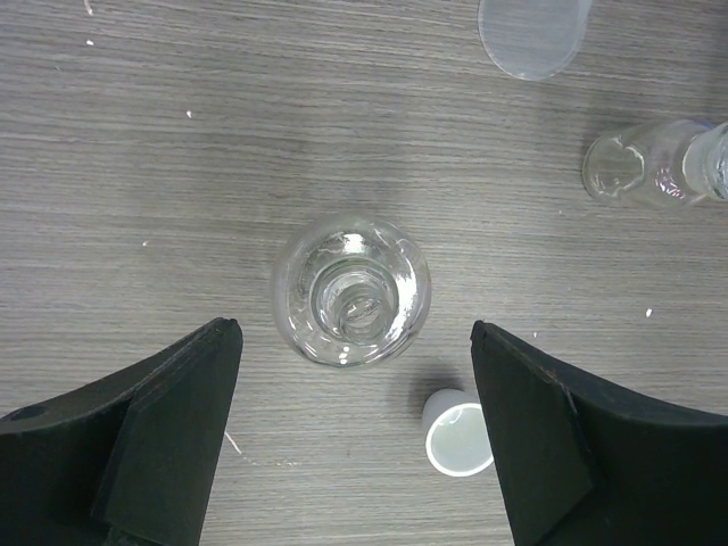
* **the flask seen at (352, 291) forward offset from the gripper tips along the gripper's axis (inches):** 1.5
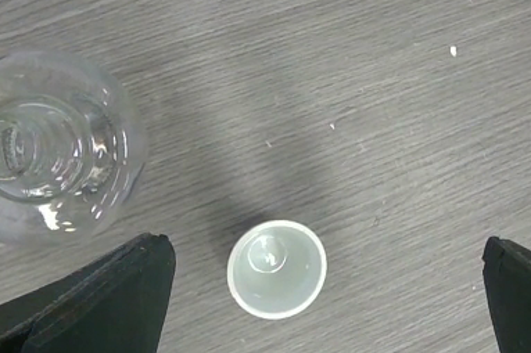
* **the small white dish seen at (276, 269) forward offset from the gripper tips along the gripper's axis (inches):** 2.1
